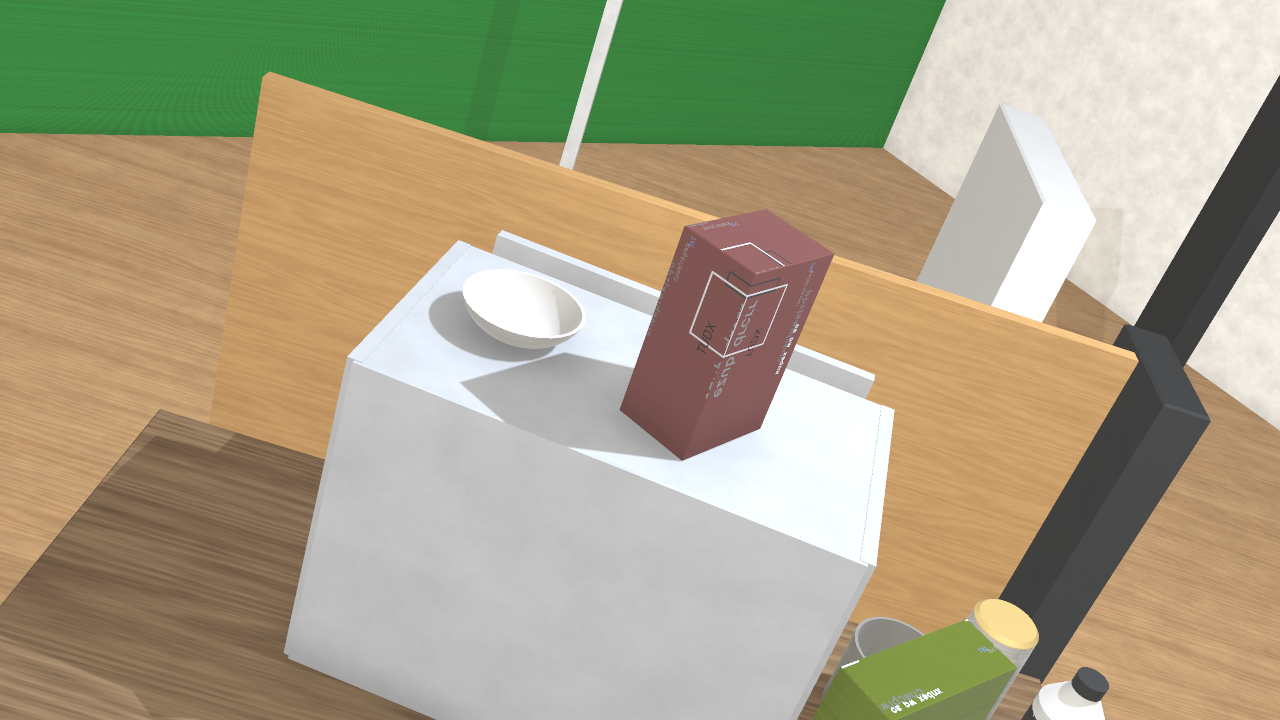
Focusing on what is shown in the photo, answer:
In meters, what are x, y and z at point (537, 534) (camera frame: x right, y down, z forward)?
(-0.077, 0.132, 0.969)

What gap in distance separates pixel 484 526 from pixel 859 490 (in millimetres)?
290

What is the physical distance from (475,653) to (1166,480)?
4.578ft

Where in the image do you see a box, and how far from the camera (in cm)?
[724,330], 90.2 cm

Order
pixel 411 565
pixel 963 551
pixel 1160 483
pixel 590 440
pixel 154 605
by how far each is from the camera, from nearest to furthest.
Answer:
1. pixel 590 440
2. pixel 411 565
3. pixel 154 605
4. pixel 963 551
5. pixel 1160 483

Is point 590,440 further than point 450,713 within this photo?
No

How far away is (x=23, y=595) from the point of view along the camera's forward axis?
1063 mm

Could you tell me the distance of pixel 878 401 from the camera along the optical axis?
145.8cm

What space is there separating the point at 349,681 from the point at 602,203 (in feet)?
1.848

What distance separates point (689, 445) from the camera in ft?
3.114

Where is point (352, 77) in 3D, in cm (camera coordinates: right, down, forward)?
(-77.4, -76.1, 345.9)

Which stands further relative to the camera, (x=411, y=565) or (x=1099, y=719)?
(x=1099, y=719)

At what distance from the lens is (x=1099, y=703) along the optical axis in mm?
1170

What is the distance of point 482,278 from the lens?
104.8cm

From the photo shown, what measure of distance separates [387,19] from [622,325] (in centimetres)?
256.1

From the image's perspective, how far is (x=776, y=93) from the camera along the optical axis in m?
4.397

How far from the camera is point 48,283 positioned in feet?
8.493

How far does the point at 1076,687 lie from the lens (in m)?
1.166
